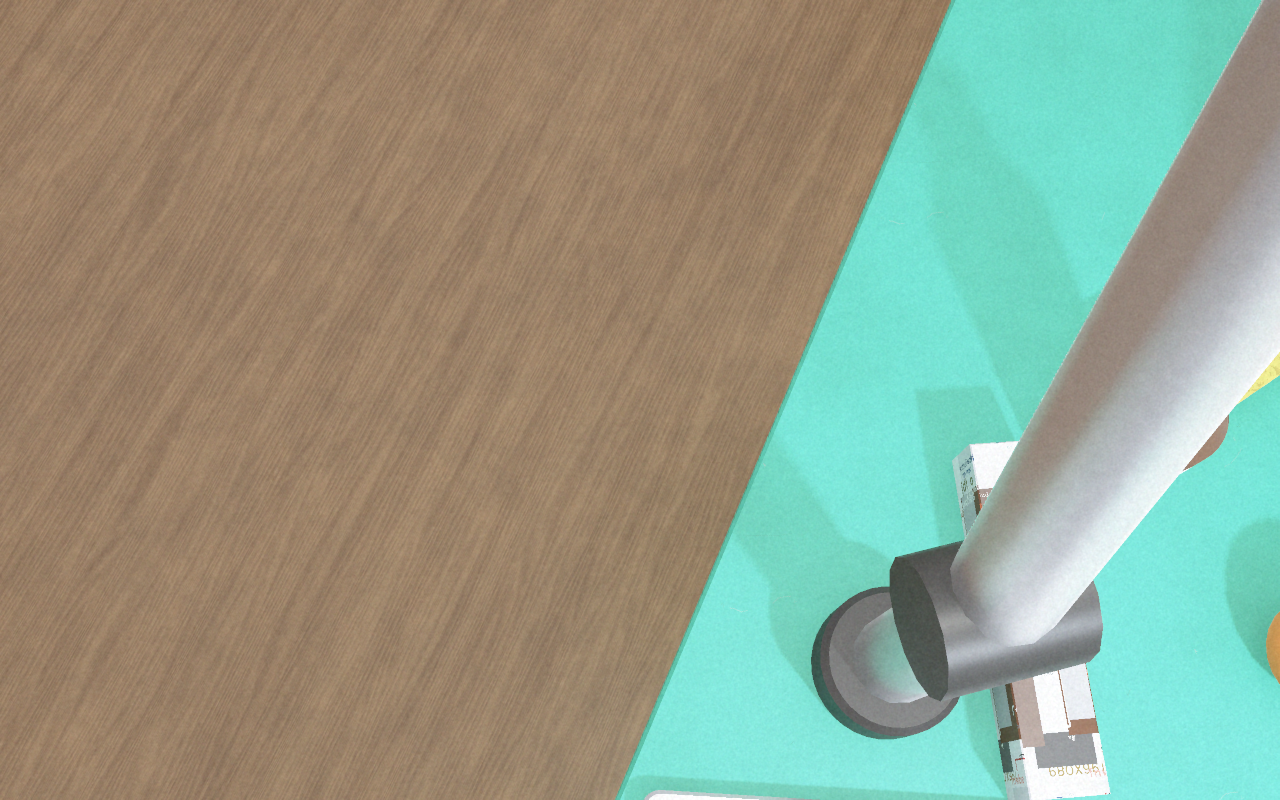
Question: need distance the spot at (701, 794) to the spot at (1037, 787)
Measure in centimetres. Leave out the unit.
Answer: 17.6

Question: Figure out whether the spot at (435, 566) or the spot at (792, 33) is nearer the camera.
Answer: spot at (435, 566)

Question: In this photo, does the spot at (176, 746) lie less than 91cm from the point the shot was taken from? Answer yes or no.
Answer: no

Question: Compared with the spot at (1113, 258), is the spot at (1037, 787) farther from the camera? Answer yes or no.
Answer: no

